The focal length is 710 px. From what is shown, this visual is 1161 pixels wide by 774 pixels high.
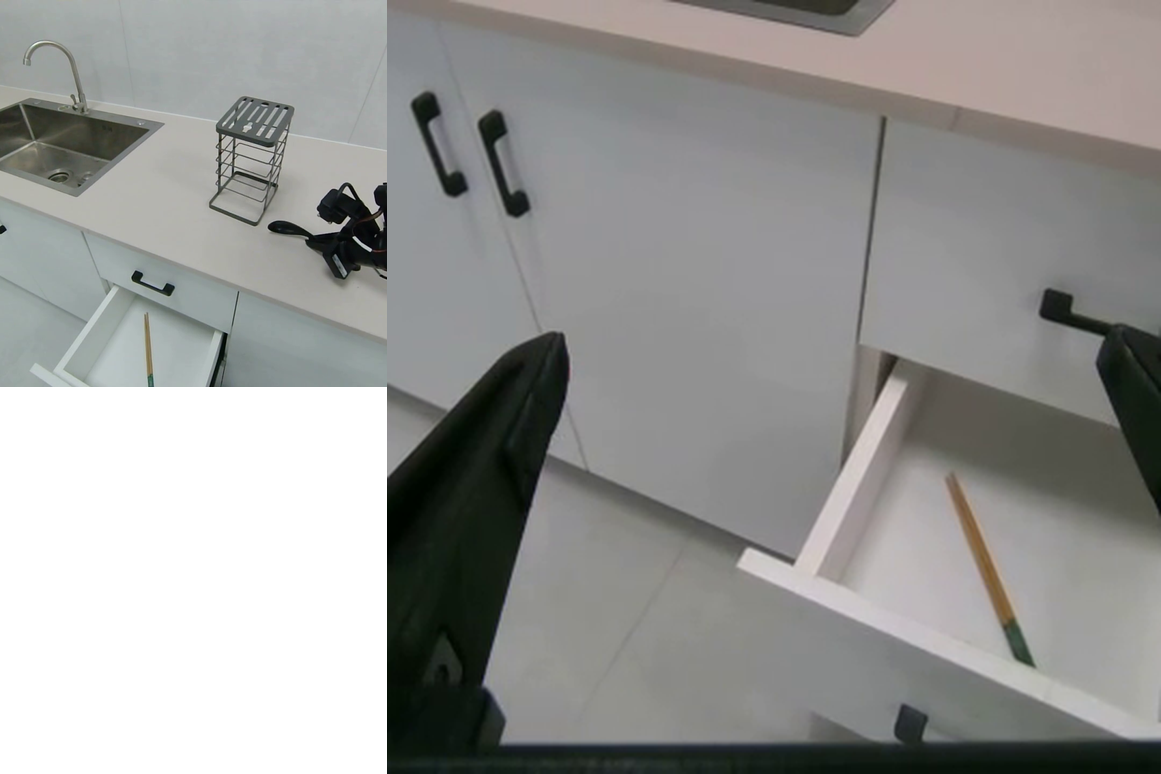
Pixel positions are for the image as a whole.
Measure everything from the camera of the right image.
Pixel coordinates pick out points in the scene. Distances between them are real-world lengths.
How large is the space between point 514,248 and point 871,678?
542mm

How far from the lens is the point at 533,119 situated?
0.60 metres

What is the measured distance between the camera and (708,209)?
584mm

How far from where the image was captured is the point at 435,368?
993 millimetres

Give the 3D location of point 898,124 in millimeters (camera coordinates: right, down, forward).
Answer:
(82, -174, 464)

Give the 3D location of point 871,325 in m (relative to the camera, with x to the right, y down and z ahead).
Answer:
(0.083, -0.052, 0.594)

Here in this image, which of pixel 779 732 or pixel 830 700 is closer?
pixel 830 700

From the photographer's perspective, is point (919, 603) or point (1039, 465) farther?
point (1039, 465)

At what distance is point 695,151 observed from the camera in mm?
551

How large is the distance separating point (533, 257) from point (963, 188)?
452mm

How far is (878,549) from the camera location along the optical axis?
673mm

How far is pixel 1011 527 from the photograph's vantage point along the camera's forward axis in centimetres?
68.8

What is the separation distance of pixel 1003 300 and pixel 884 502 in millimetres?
265

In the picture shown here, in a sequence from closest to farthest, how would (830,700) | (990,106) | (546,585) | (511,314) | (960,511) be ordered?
(990,106)
(830,700)
(960,511)
(511,314)
(546,585)

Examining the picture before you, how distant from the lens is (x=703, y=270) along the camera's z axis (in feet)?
2.08

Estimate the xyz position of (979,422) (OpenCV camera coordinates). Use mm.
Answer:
(226, 39, 764)

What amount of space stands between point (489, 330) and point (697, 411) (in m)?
0.29

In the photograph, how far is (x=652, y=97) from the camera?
0.53 meters

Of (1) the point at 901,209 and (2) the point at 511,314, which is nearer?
(1) the point at 901,209

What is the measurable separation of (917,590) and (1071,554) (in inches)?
6.31

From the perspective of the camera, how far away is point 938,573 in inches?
25.94

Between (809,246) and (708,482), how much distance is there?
0.40 meters

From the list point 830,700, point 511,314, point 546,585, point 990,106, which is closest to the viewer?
point 990,106
